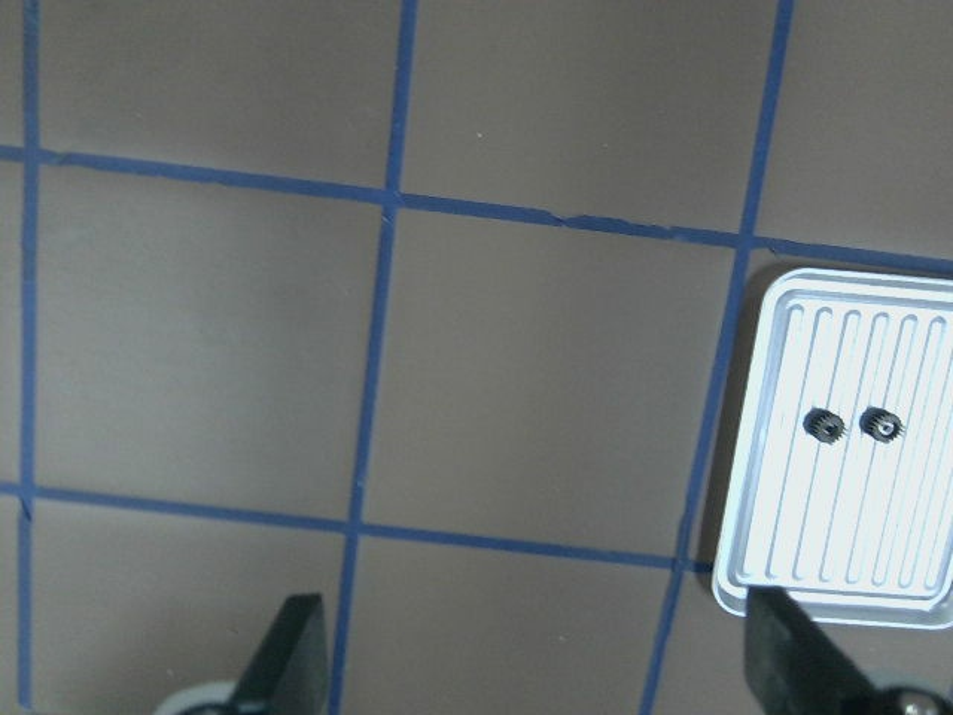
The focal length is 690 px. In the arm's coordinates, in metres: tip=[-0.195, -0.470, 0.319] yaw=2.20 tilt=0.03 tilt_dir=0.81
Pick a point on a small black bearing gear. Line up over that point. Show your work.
Small black bearing gear: pixel (822, 423)
Where the gripper would land: (495, 377)
Offset right in the picture ≈ 0.224 m
Offset up in the picture ≈ -0.036 m
Picture right, in the arm's axes = (cos(yaw), sin(yaw)) = (cos(2.20), sin(2.20)) = (-0.589, 0.808)
Picture up, in the arm's axes = (-sin(yaw), cos(yaw)) = (-0.808, -0.589)
Move = offset right · picture right + offset up · picture up = 0.224 · (-0.589, 0.808) + (-0.036) · (-0.808, -0.589) = (-0.103, 0.202) m
Goal = tip + move = (-0.195, -0.470) + (-0.103, 0.202) = (-0.298, -0.268) m
Distance to move = √((-0.103)² + 0.202²) = 0.227 m
Lined up before moving (within 0.02 m)? 0.227 ≥ 0.02, so no
